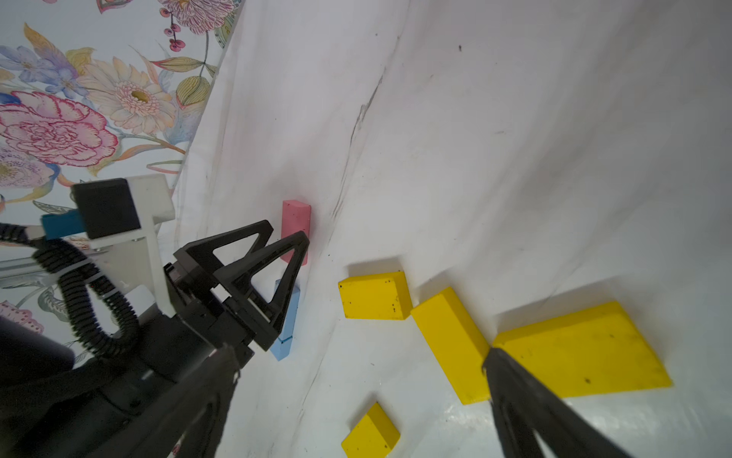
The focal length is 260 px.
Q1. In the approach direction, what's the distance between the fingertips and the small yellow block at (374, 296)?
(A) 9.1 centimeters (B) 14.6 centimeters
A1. (A)

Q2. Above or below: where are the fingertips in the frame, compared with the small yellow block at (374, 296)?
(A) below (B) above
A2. (A)

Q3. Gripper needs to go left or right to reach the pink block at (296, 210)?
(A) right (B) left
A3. (B)

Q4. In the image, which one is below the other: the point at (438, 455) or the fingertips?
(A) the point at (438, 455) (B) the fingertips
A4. (A)

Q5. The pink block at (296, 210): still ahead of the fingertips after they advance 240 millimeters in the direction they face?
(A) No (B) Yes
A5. (A)

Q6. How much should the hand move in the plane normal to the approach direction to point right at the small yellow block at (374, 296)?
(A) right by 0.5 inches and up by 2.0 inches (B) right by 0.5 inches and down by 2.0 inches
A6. (B)

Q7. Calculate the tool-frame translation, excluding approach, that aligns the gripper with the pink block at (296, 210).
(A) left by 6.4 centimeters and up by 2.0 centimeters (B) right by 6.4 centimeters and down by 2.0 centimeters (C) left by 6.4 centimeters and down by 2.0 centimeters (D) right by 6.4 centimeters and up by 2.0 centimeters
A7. (C)

